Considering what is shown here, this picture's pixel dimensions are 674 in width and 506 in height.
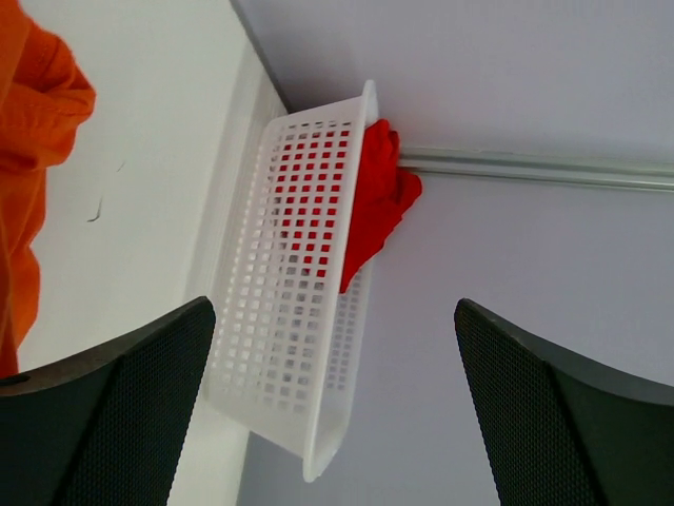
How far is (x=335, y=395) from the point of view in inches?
20.65

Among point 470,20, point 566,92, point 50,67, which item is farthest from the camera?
point 566,92

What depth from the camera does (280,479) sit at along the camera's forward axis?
535 mm

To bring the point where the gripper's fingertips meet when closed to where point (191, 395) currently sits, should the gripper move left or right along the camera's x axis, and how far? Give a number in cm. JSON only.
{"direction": "left", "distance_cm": 4.2}

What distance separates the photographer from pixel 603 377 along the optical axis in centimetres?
7.6

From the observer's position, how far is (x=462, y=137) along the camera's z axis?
0.528 metres

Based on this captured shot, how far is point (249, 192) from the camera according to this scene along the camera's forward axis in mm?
372

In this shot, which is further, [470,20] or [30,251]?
[470,20]

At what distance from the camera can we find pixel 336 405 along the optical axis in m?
0.519

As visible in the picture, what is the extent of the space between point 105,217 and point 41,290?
0.164 ft

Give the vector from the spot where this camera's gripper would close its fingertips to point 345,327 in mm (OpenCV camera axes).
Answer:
(12, 81, 398)

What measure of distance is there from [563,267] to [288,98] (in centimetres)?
41.4

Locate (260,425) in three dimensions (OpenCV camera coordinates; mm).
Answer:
(-60, 132, 314)

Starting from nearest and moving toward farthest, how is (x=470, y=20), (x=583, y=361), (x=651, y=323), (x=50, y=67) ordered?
(x=583, y=361) → (x=50, y=67) → (x=470, y=20) → (x=651, y=323)

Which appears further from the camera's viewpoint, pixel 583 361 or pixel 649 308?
pixel 649 308

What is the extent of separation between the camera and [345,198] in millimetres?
328

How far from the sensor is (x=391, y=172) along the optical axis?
1.737ft

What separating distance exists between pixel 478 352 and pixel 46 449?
105mm

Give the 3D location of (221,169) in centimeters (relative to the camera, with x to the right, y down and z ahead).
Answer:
(-9.6, -6.8, 33.7)

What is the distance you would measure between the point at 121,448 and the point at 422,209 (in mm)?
538

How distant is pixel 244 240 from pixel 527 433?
30.3 cm

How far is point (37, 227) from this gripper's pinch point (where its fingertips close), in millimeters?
123

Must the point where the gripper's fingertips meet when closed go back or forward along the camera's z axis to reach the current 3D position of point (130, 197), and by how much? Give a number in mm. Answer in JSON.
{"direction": "forward", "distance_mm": 88}

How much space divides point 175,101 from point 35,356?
170mm

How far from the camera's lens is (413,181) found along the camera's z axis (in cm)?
57.5

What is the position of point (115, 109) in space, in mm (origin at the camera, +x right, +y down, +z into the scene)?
(-120, -77, 219)

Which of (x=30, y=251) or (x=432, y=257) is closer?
(x=30, y=251)
